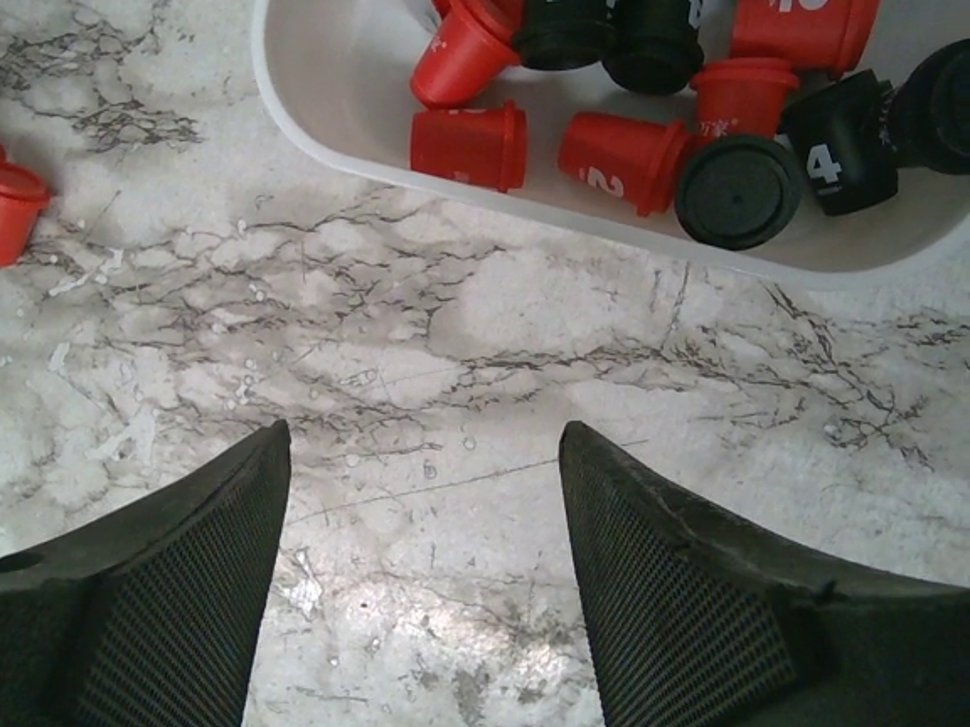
### left or right of the jaws: the black coffee capsule at pixel (832, 128)
Reply in plain English.
My answer: right.

### What is the forward (approach-axis) distance from the jaw tips to the black coffee capsule at pixel (832, 128) in cm? Reply in plain English.
About 12.4cm along the axis.

